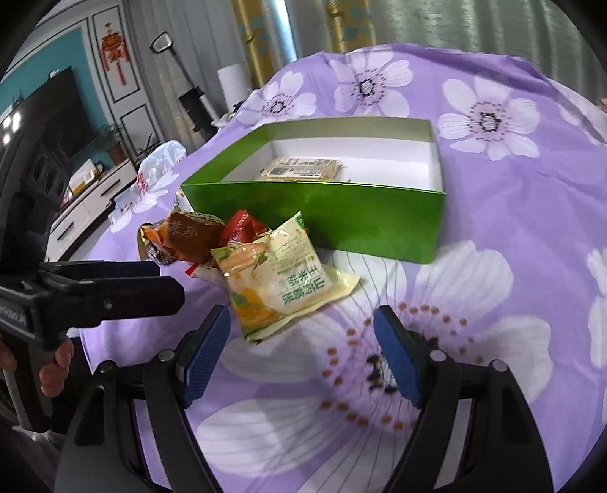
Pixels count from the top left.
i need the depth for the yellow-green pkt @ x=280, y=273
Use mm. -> I'd say 169 millimeters.
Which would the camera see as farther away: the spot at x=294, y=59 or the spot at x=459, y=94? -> The spot at x=294, y=59 sits farther back.
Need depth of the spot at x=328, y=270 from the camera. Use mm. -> About 184 millimeters from the camera.
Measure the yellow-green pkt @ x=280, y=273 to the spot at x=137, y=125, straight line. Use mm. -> Somewhere around 2611 millimeters.
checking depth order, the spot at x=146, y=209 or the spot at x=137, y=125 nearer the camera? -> Should be the spot at x=146, y=209.
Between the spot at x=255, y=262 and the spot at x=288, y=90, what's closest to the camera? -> The spot at x=255, y=262 is closer to the camera.
